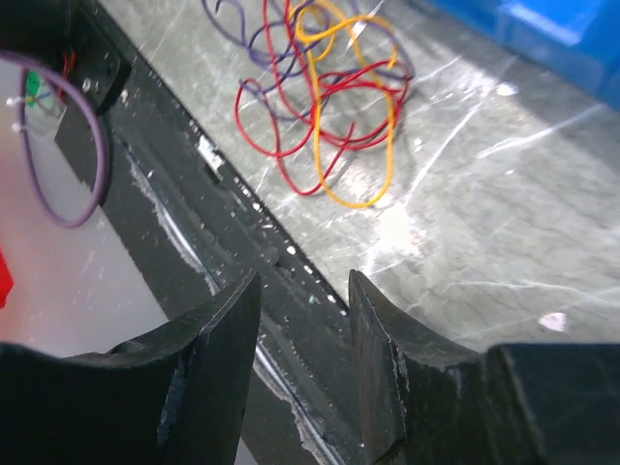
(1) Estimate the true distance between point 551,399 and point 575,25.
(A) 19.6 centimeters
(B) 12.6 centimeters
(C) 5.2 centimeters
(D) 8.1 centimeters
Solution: B
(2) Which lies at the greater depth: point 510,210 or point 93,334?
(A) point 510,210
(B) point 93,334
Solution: B
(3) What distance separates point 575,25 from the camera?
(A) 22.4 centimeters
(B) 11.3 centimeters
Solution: B
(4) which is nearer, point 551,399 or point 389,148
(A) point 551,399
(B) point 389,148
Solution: A
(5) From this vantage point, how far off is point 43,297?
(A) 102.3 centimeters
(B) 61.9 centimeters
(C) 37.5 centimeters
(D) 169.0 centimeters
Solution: C
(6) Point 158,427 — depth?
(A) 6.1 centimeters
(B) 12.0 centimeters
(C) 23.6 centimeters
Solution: A
